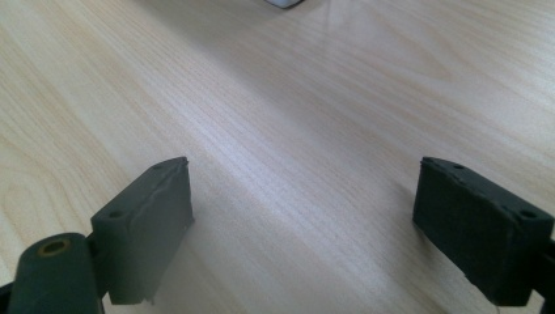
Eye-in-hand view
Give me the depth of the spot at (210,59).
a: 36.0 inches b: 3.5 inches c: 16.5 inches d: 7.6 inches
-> d: 7.6 inches
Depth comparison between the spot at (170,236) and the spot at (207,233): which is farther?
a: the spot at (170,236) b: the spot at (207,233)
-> b: the spot at (207,233)
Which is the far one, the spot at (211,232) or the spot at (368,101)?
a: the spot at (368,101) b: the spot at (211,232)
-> a: the spot at (368,101)
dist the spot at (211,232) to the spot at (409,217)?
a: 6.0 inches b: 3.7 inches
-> b: 3.7 inches
